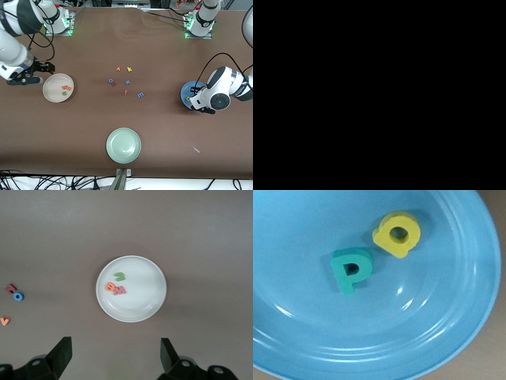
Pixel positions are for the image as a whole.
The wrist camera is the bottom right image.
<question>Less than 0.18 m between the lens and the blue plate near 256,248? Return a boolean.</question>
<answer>False</answer>
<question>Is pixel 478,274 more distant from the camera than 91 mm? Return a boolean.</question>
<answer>True</answer>
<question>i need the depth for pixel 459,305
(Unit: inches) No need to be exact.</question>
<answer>Roughly 9 in.</answer>
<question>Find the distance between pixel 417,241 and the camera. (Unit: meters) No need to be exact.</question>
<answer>Roughly 0.22 m.</answer>
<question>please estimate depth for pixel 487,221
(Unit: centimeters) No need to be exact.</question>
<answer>Roughly 19 cm.</answer>
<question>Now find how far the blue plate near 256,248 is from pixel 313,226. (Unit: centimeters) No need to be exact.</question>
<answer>Roughly 4 cm.</answer>
